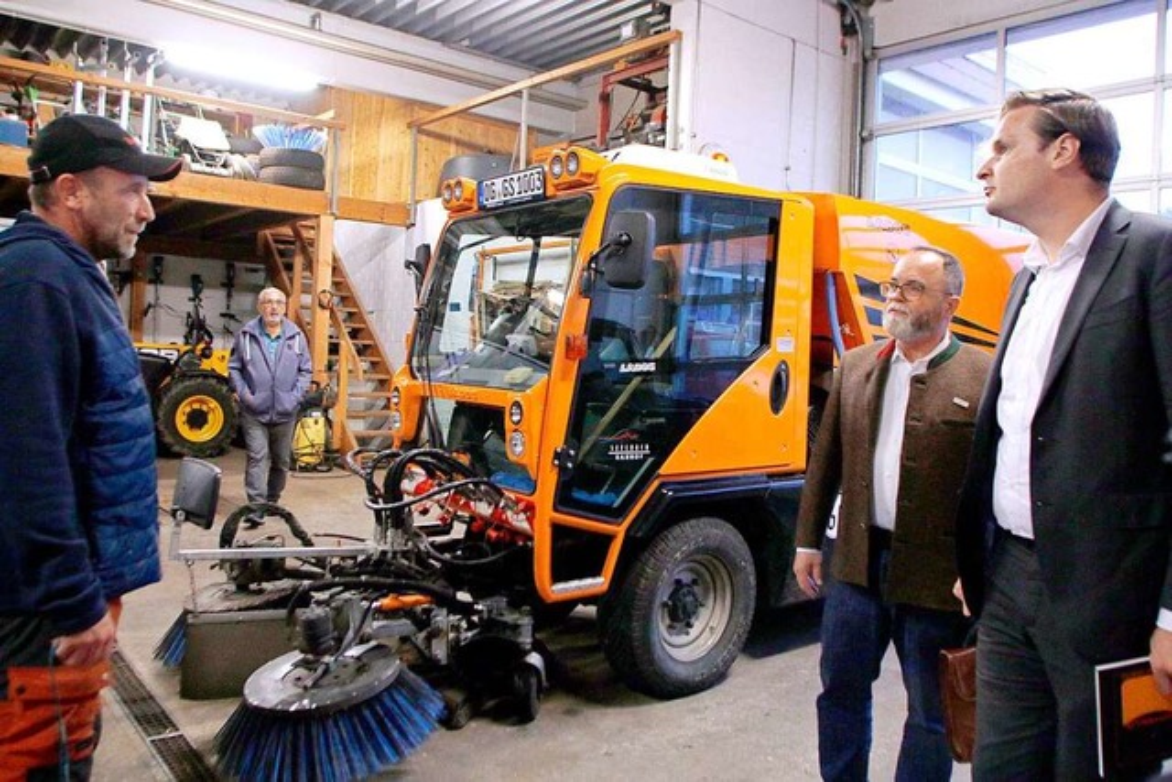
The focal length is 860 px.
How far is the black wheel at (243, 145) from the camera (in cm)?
938.3
